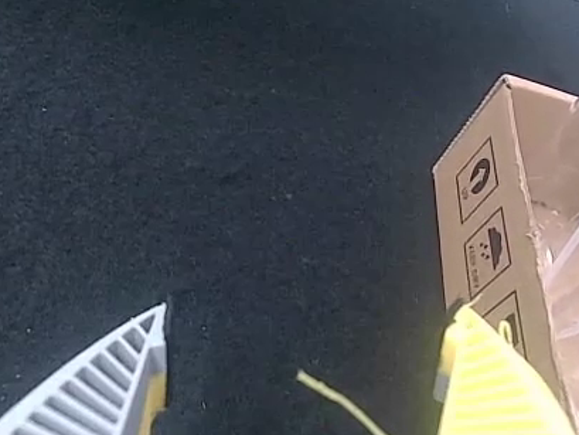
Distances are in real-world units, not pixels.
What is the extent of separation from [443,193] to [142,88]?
12.7 cm

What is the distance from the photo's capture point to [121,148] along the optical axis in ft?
0.766

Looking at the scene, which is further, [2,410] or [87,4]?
[87,4]

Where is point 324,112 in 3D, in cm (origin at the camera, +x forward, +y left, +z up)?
(27.9, -1.5, 4.5)

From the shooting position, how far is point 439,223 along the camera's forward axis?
258mm

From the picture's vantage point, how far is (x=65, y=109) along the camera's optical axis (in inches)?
9.32

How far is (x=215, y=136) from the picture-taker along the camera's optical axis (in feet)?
0.825

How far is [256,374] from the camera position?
0.196m

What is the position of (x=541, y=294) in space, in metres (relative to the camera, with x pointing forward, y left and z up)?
(0.177, -0.067, -0.020)

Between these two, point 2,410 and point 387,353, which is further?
point 387,353

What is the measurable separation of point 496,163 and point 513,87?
27 millimetres

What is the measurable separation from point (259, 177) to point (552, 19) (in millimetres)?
240

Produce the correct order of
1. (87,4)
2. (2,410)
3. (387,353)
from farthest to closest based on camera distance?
(87,4) → (387,353) → (2,410)

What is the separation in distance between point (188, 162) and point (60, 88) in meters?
0.057

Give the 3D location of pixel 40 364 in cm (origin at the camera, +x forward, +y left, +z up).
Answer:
(17.7, 7.0, -4.1)

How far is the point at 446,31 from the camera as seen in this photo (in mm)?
347

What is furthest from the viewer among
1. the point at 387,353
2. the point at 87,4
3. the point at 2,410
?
the point at 87,4

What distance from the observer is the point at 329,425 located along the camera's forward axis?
193 mm

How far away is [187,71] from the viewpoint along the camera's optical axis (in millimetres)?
269

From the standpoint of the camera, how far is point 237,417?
186 millimetres

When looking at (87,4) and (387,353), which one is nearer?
(387,353)

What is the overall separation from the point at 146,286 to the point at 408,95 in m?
0.163
